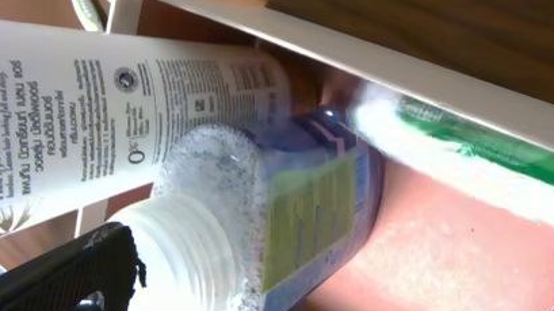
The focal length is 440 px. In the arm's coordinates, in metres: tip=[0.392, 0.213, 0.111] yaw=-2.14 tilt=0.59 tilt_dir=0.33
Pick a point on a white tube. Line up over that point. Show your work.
White tube: pixel (54, 110)
Going straight down, the gripper lands at: (465, 162)
Gap right in the image: about -0.082 m
Gap up in the image: about 0.031 m
Image right, in the arm's axes = (cos(yaw), sin(yaw)) = (cos(-2.14), sin(-2.14)) = (-0.539, -0.842)
Image up, in the arm's axes = (-sin(yaw), cos(yaw)) = (0.842, -0.539)
Move = gap right * image right + gap up * image up = -0.082 * (-0.539, -0.842) + 0.031 * (0.842, -0.539) = (0.070, 0.052) m
New position = tip + move = (0.392, 0.213) + (0.070, 0.052) = (0.462, 0.265) m
Length of the move = sqrt(0.070^2 + 0.052^2) = 0.087 m
Lined up before moving (within 0.02 m)? 0.087 >= 0.02, so no
